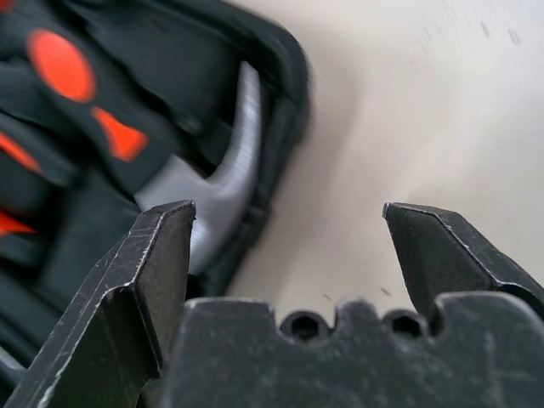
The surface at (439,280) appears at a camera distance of 0.076 m.
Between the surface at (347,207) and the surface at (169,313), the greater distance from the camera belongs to the surface at (347,207).
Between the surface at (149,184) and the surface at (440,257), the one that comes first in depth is the surface at (440,257).
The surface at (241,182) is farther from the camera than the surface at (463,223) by 0.043 m.
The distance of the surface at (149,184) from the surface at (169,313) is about 0.065 m.
